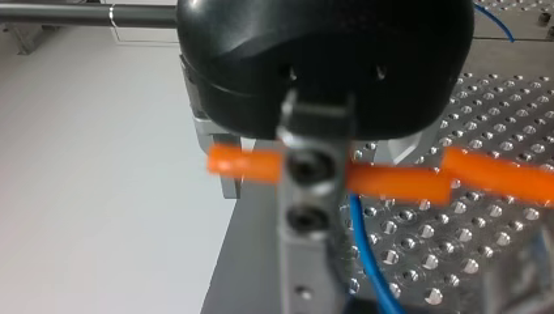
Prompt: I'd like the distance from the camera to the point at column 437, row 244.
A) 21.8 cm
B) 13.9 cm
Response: A

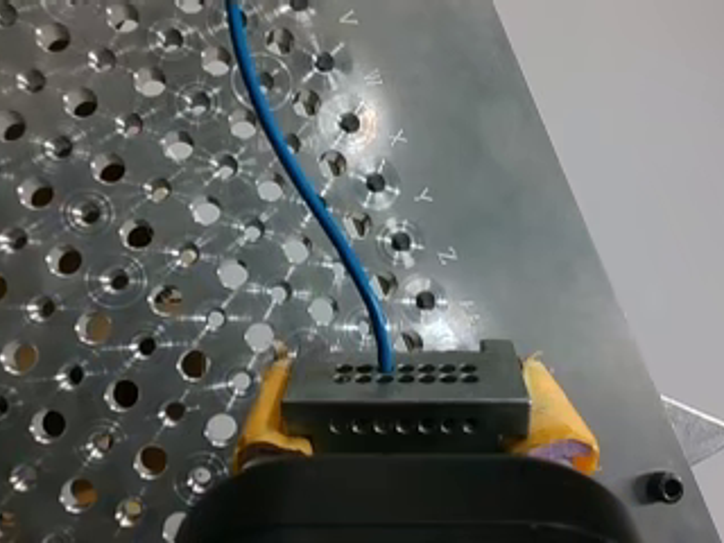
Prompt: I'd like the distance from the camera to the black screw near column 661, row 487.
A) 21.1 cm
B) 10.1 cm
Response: A

